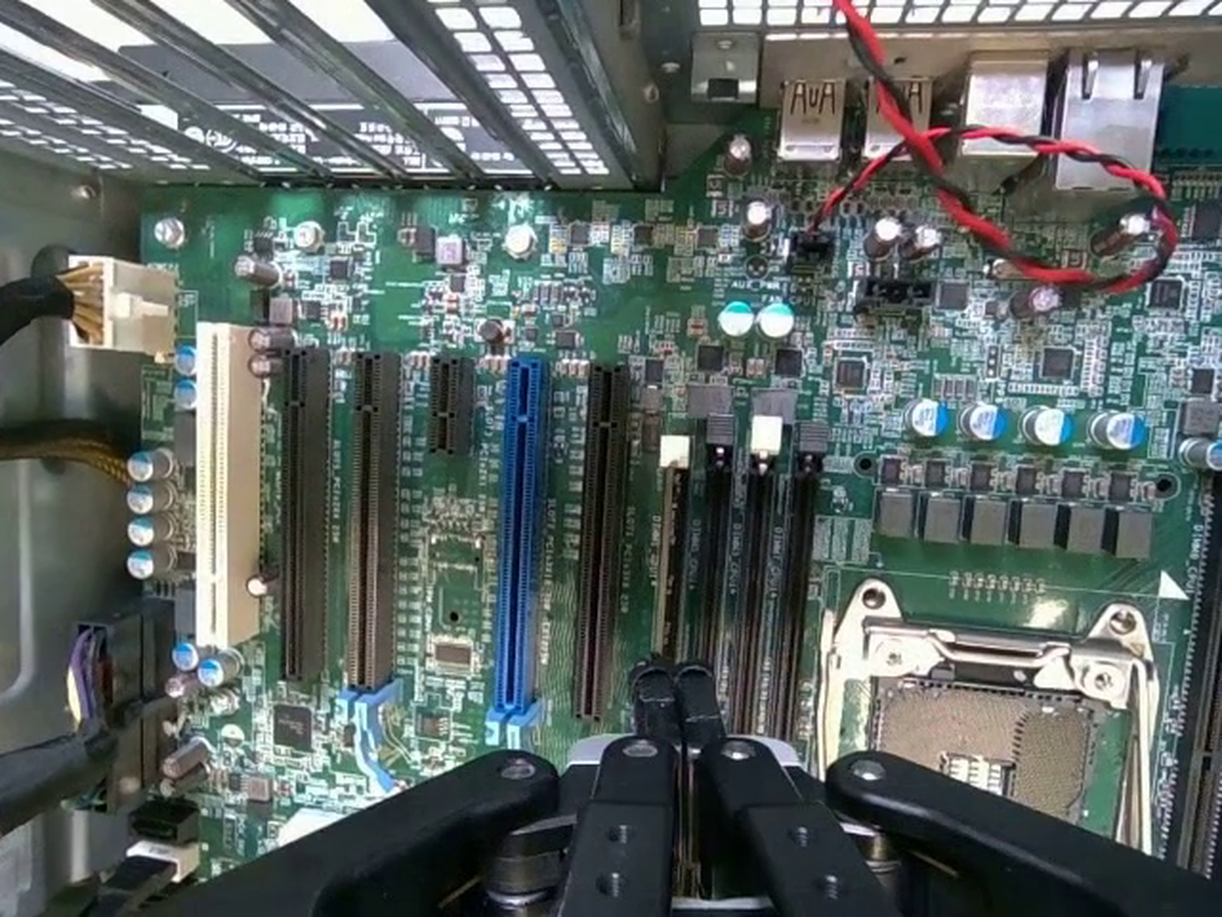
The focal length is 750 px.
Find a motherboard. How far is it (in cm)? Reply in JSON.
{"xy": [510, 447], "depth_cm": 18.7}
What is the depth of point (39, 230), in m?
0.187
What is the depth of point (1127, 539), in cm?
16.6
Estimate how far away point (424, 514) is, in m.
0.201
